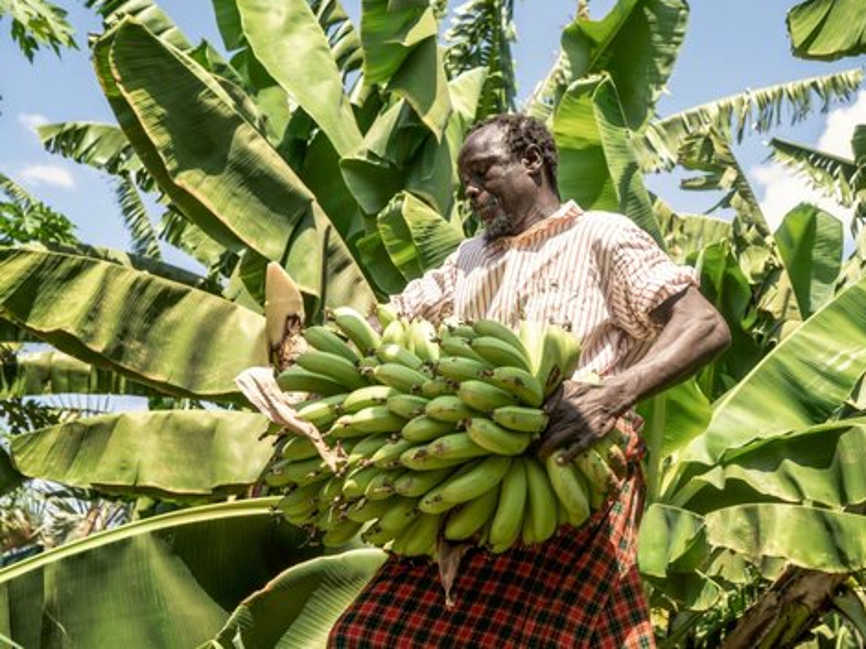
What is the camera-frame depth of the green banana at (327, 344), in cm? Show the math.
Edge pixels: (301, 334), (357, 353)
Actual size across the view ≈ 11.8 cm
Size in the image = √((357 − 301)² + (353 − 334)²) = 59 px
Focal length ≈ 1240 px
Depth = focal length × actual size ÷ size in the image = 1240 × 11.8 ÷ 59 = 248.0 cm
